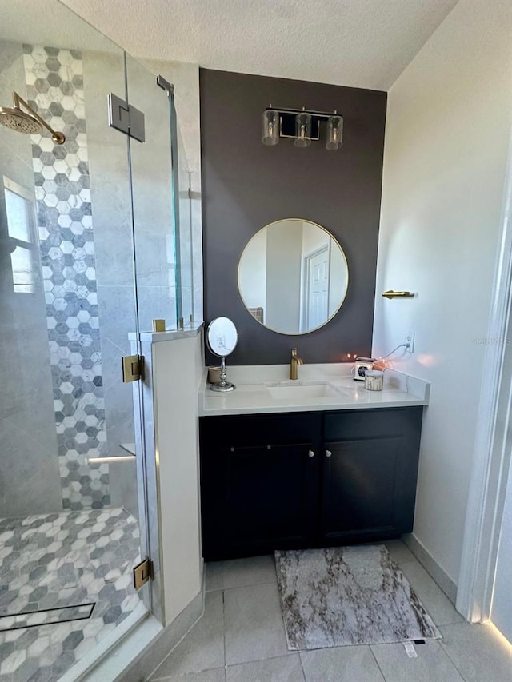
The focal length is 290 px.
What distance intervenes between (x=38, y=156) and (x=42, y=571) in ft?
7.11

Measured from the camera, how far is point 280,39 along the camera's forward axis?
148 cm

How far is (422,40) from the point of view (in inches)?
58.1

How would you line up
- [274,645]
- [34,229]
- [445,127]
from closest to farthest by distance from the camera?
[274,645]
[445,127]
[34,229]

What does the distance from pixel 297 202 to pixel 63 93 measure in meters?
1.42

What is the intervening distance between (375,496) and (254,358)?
41.0 inches

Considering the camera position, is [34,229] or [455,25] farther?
[34,229]

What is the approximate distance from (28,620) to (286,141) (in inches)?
107

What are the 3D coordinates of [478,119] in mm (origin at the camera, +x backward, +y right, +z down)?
(-1217, 923, -918)

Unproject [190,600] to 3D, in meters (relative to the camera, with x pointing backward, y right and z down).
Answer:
(-1.28, -0.28, 1.13)

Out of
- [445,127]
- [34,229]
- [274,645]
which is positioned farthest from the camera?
[34,229]

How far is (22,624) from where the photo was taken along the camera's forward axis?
1.20 m

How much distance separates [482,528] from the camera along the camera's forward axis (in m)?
1.25

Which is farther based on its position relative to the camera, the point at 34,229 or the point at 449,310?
the point at 34,229

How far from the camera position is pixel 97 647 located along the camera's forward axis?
1.07 metres

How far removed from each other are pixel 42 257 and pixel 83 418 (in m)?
1.00

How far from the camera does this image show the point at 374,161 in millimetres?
1898

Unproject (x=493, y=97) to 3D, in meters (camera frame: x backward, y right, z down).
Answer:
(-1.15, 0.93, -0.96)

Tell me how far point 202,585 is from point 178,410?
36.9 inches

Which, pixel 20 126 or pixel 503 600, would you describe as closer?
pixel 503 600

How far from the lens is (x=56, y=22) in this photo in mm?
1385

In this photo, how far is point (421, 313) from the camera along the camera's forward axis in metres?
1.58

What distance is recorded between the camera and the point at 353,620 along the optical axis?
4.19 feet
